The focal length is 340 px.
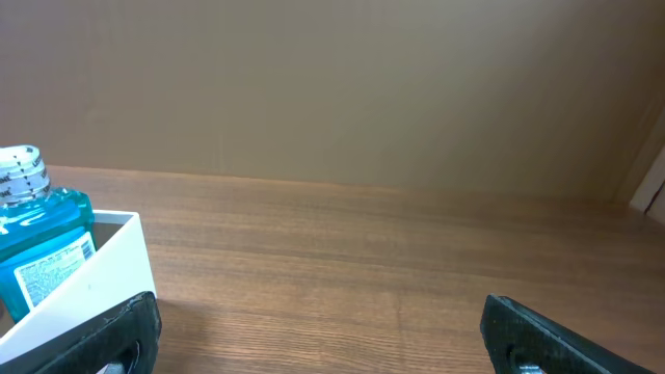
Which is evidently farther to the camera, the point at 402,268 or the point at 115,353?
the point at 402,268

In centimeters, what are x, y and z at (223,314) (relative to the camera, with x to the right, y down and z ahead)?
(-10.5, 12.8, 33.5)

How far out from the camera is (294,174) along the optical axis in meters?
0.64

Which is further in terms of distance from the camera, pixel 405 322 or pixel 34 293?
pixel 405 322

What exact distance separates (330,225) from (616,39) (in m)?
0.53

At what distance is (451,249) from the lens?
45.9 centimetres

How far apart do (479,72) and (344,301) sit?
0.42 m

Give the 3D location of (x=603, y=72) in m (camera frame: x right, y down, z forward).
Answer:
(0.440, -0.183, 0.537)

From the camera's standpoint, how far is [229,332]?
1.032 feet

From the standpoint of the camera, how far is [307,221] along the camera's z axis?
50.6cm

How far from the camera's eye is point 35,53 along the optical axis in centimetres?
55.4

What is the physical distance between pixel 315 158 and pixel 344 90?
13.2 cm

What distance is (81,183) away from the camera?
0.58 meters

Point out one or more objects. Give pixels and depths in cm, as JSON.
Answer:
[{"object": "plain brown wall", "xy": [343, 83], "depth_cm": 55.9}]

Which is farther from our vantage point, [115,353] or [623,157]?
[623,157]

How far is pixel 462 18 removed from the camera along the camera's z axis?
509mm

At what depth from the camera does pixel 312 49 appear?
537 millimetres

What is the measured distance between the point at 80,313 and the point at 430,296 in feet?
1.05
